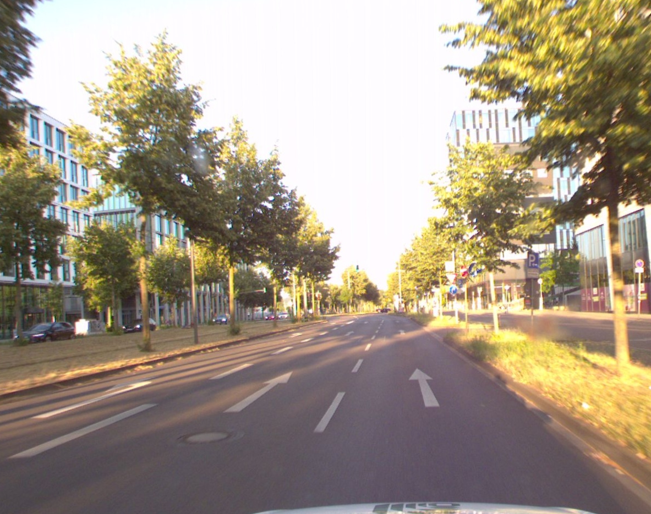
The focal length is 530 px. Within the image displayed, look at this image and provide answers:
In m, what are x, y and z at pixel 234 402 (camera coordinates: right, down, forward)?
(-1.44, 2.37, 8.90)

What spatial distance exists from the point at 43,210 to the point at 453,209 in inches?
849

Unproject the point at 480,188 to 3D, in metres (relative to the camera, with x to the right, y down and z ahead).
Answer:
(5.39, -2.34, 18.08)

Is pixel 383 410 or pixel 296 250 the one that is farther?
pixel 296 250

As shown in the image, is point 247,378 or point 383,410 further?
point 247,378

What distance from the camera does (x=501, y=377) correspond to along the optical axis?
32.4 ft

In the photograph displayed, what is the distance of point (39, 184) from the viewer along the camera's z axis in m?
31.4

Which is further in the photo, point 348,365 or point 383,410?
point 348,365

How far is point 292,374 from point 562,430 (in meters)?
7.42

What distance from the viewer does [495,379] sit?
33.2 ft

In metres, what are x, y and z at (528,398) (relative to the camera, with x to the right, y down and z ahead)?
(3.15, 2.18, 7.78)

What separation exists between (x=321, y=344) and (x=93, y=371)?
9.49 m

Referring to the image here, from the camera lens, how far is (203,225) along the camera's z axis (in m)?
19.5

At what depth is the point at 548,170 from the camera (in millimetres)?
10103

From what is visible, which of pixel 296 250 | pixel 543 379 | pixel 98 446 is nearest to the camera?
pixel 98 446

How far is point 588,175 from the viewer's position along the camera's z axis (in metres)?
9.08

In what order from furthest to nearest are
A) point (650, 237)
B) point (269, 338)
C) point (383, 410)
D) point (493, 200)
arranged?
1. point (650, 237)
2. point (269, 338)
3. point (493, 200)
4. point (383, 410)

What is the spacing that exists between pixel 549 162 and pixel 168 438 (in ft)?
21.8

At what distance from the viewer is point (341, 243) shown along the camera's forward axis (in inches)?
1946

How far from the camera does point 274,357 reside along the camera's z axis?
56.8 ft

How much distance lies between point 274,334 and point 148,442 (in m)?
25.4

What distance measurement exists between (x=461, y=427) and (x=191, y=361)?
1215cm

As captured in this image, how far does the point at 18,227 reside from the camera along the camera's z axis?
29.8 meters
